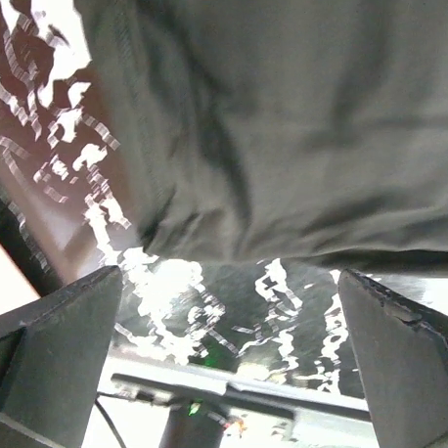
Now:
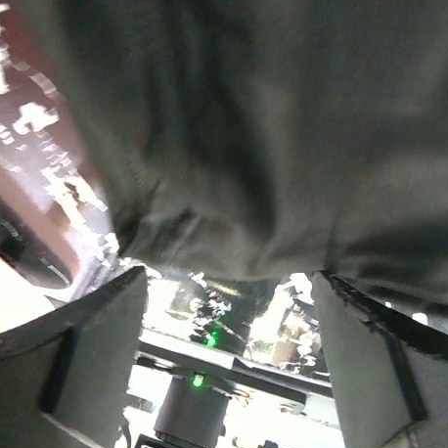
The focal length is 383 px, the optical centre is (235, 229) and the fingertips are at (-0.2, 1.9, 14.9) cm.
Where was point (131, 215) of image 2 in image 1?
[152, 220]
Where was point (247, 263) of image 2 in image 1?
[233, 244]
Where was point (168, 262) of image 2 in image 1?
[178, 255]
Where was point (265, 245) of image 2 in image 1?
[247, 228]
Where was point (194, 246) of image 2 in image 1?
[197, 240]
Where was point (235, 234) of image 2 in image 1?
[225, 218]
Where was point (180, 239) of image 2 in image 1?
[187, 235]
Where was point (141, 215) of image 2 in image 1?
[159, 220]
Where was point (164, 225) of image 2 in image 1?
[176, 226]
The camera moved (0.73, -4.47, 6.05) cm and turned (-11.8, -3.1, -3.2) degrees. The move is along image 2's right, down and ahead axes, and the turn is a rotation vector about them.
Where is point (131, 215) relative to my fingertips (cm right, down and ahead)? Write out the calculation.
In image 1: (152, 220)
Lens distortion: small
With the camera's turn undone = (152, 220) rotated by (11.8, 3.1, 3.2) degrees = (174, 136)
Disparity in y = 136 - 215 = -79 px
Pixels from centre = 136 - 229 = -93 px
Depth = (focal length * move down - pixels from centre * move ahead) / disparity = (383 * (-4.47) - (-93) * 6.05) / (-79) = (-1712.01 - (-562.65)) / (-79) = -1149.36 / (-79) = 14.5 cm
Right of the camera = (x - centre x) * depth / focal length = (131 - 235) * 14.5 / 383 = -3.9 cm
Down from the camera = (y - centre y) * depth / focal length = (215 - 229) * 14.5 / 383 = -0.5 cm
Offset = (right, down, depth) - fingertips = (-3.9, -0.5, 14.5) - (-0.2, 1.9, 14.9) = (-3.7, -2.4, -0.4) cm
Between the fingers? no
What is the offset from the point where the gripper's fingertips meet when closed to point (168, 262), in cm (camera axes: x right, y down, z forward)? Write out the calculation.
In image 1: (178, 255)
Lens distortion: small
With the camera's turn undone = (178, 255) rotated by (11.8, 3.1, 3.2) degrees = (200, 173)
Disparity in y = 173 - 262 = -89 px
Pixels from centre = 173 - 229 = -56 px
Depth = (focal length * move down - pixels from centre * move ahead) / disparity = (383 * (-4.47) - (-56) * 6.05) / (-89) = (-1712.01 - (-338.8)) / (-89) = -1373.21 / (-89) = 15.4 cm
Right of the camera = (x - centre x) * depth / focal length = (168 - 235) * 15.4 / 383 = -2.7 cm
Down from the camera = (y - centre y) * depth / focal length = (262 - 229) * 15.4 / 383 = 1.3 cm
Offset = (right, down, depth) - fingertips = (-2.7, 1.3, 15.4) - (-0.2, 1.9, 14.9) = (-2.5, -0.6, 0.5) cm
Between the fingers? maybe
